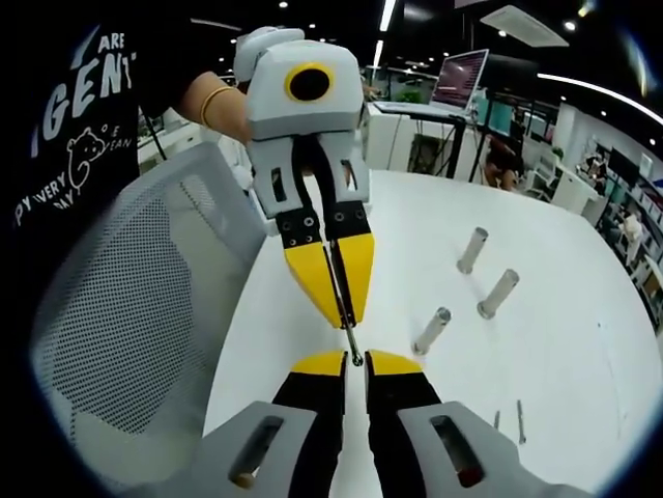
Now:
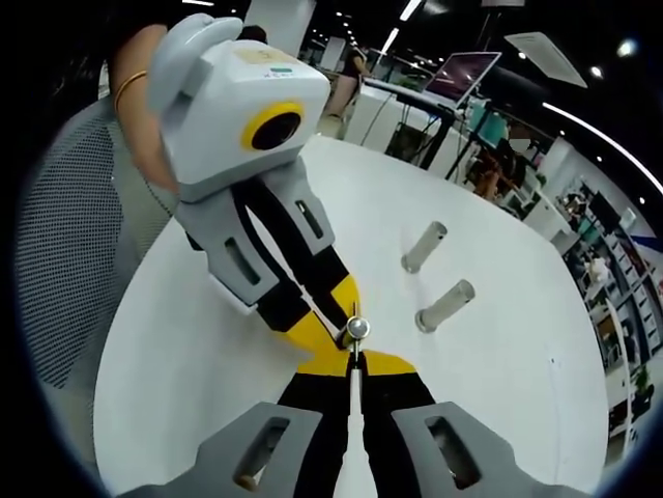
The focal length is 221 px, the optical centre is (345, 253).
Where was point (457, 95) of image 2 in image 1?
[463, 102]
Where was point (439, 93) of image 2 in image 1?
[446, 102]
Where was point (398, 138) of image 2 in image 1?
[419, 150]
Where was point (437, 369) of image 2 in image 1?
[502, 347]
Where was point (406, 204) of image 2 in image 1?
[447, 216]
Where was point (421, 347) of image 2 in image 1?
[486, 331]
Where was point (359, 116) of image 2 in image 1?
[378, 139]
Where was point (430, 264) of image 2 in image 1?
[479, 263]
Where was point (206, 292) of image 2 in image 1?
[307, 320]
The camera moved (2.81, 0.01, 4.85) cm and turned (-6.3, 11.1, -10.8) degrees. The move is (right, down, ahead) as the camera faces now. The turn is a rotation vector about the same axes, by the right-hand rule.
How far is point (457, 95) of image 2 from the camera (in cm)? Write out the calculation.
In image 1: (463, 102)
Lens distortion: too large to triangulate
Depth ~ 41.2 cm
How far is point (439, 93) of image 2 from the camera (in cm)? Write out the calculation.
In image 1: (446, 102)
Lens distortion: too large to triangulate
Depth ~ 50.1 cm
